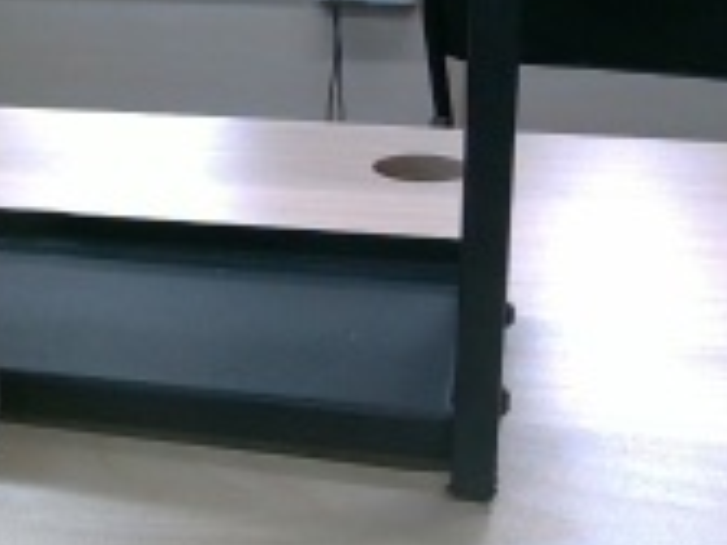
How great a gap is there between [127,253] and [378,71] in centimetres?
131.2

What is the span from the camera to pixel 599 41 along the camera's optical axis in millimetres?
996

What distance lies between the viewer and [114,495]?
0.256 m

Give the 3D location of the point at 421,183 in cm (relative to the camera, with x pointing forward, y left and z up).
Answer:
(50.2, -3.1, 4.8)

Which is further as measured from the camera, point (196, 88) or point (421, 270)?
point (196, 88)

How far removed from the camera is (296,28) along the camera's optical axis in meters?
1.632

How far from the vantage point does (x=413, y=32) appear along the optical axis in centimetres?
160.5

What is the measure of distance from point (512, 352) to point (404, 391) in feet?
0.209

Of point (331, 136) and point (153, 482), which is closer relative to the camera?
point (153, 482)

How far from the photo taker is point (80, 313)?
1.098ft

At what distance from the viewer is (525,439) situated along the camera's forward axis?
28.8 cm

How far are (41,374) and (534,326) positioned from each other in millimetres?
179

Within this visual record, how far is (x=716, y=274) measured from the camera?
0.410 metres

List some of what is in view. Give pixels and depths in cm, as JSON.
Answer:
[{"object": "thin rack post", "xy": [491, 80], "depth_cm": 21.9}]

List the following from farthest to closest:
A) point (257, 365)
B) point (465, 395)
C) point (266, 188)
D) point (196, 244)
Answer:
1. point (266, 188)
2. point (196, 244)
3. point (257, 365)
4. point (465, 395)

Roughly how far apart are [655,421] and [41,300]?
21.5cm

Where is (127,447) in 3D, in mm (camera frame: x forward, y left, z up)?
(275, 68, -50)

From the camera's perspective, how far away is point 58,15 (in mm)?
1685
